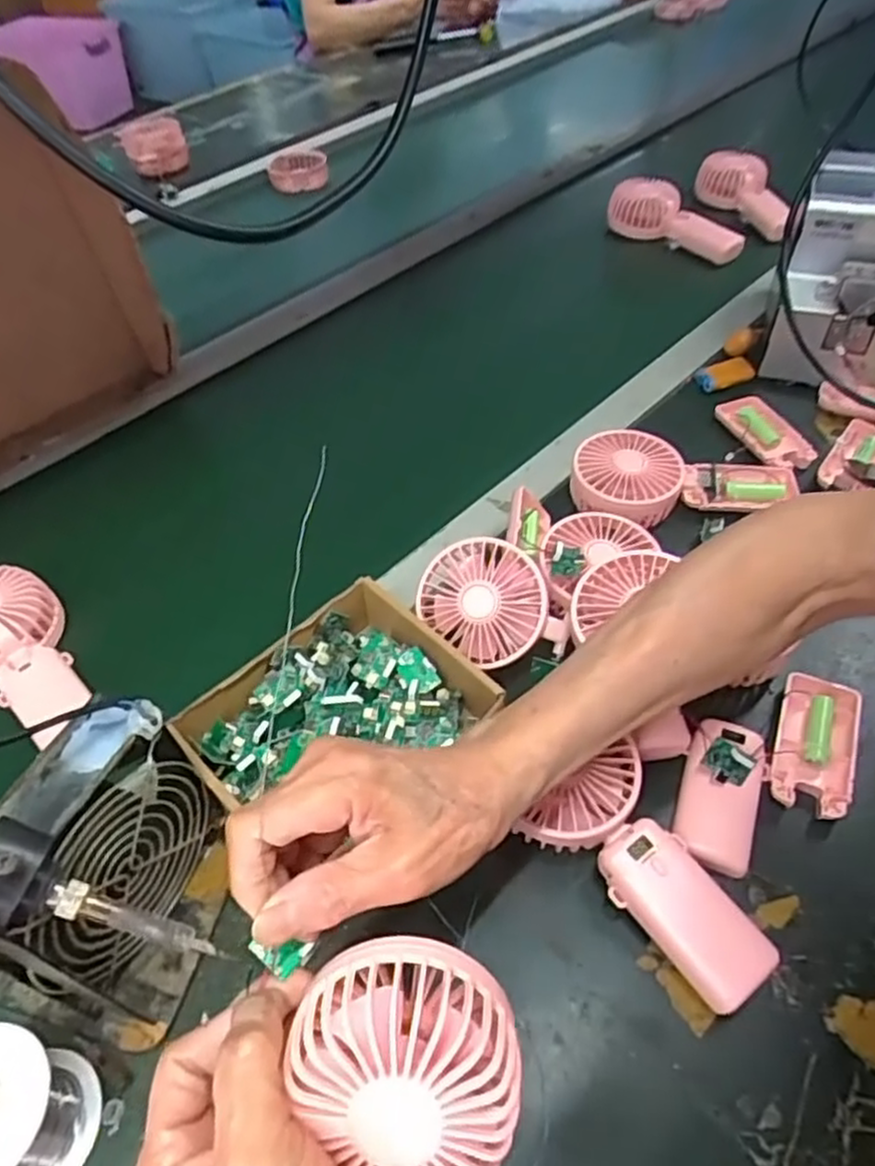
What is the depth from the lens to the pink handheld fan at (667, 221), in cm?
92.6
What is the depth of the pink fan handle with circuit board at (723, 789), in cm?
43.7
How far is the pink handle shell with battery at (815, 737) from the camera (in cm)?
46.4
